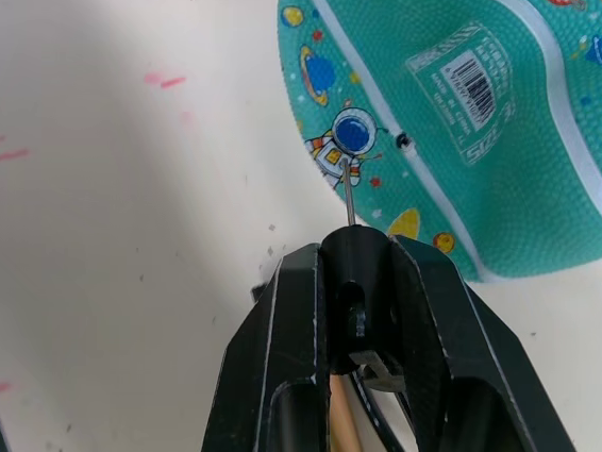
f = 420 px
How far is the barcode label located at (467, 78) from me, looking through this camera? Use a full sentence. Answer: The distance between the lens and the barcode label located at (467, 78) is 0.165 m.
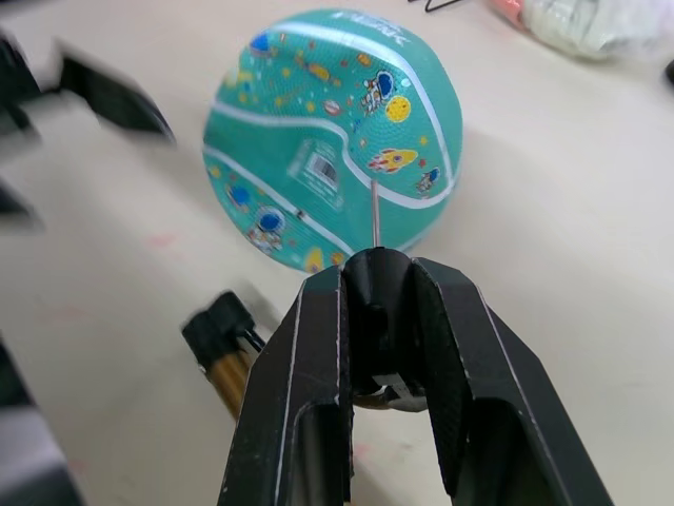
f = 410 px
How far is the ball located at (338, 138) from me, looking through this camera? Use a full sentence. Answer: The distance between the lens and the ball located at (338, 138) is 0.253 m.
